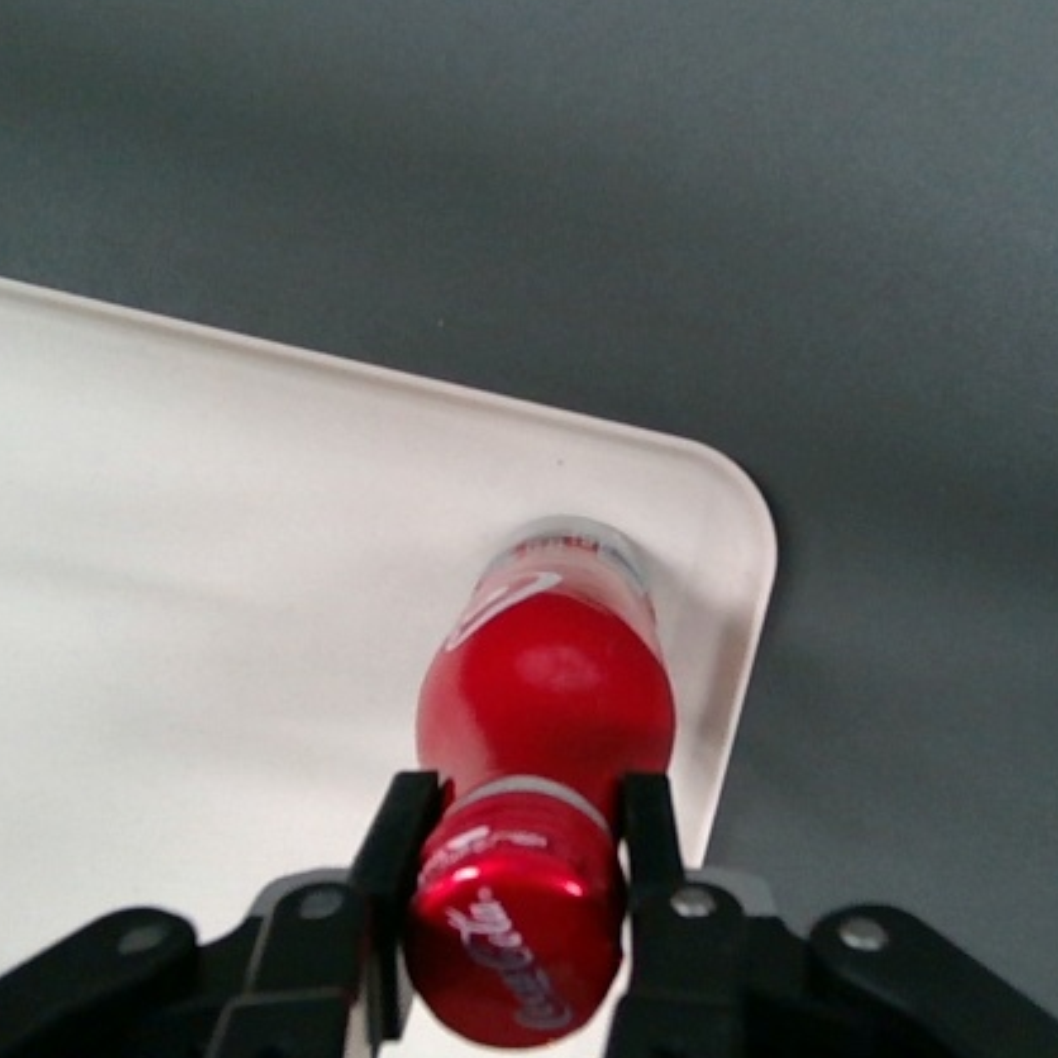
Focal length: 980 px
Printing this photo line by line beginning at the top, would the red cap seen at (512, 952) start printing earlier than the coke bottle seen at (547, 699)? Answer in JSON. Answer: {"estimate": "no"}
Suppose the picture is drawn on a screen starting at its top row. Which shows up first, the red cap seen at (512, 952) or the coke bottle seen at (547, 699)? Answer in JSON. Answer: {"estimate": "the coke bottle"}
